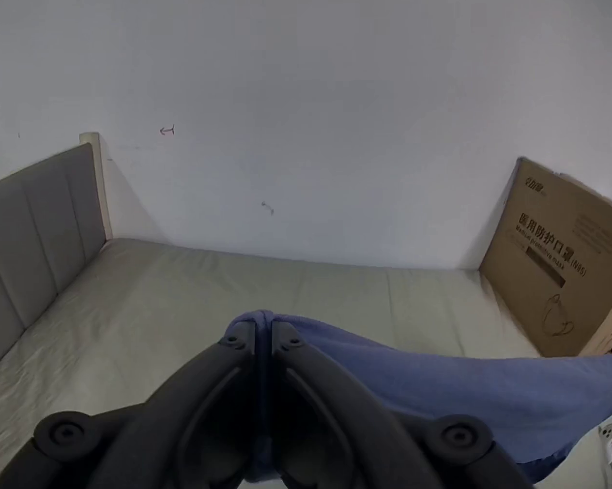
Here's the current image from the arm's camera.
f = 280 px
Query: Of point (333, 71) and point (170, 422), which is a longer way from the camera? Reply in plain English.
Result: That's point (333, 71).
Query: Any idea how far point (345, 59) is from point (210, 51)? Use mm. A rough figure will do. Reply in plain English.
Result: About 386 mm.
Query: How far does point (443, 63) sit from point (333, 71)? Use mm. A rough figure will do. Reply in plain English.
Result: Straight line: 356 mm.
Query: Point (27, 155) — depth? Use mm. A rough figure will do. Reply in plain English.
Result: 669 mm.
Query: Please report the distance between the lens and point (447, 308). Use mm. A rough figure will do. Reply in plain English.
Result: 821 mm from the camera.
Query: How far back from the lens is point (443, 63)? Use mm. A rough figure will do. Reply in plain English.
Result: Maybe 656 mm.
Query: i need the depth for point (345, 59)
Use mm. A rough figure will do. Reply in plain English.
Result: 650 mm from the camera.
